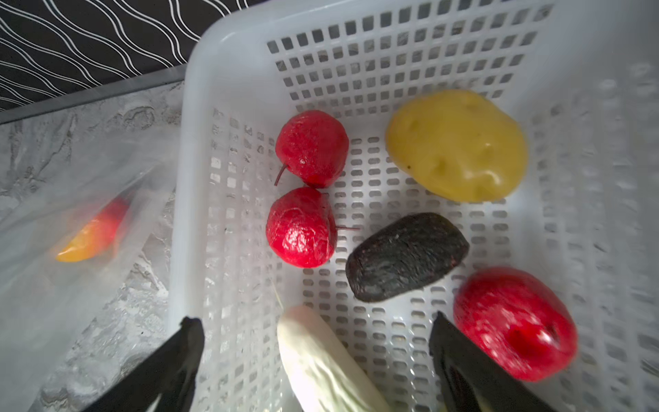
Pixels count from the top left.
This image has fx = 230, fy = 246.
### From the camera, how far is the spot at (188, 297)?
Approximately 13.6 cm.

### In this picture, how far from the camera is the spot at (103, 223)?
Approximately 25.8 cm.

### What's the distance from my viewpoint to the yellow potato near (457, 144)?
Approximately 14.8 cm.

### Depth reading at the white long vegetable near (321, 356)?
Approximately 16.2 cm.

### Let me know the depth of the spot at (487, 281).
Approximately 14.6 cm.

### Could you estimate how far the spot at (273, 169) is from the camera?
Approximately 20.7 cm.

